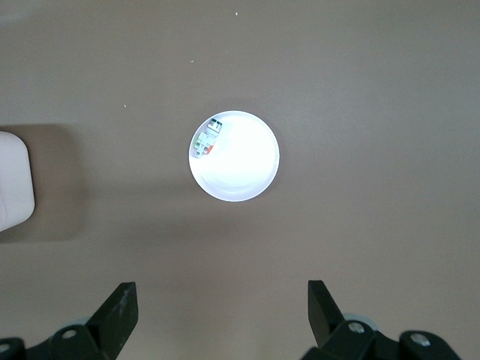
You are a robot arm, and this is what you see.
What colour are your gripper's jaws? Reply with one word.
Black
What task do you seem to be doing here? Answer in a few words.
Moving a small packet
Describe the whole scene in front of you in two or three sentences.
A round white plate sits on a plain grey-brown surface, with a small packet with green and red markings near its upper-left edge. Part of a white object with rounded corners shows at the left edge, and two dark gripper jaws reach in from the bottom.
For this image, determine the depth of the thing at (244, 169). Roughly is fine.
61 centimeters.
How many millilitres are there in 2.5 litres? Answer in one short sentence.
There are 2500 millilitres in 2.5 litres.
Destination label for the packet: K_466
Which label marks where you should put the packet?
The packet should go to the place labelled K_466.
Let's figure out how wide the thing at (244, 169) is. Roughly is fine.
18 centimeters.
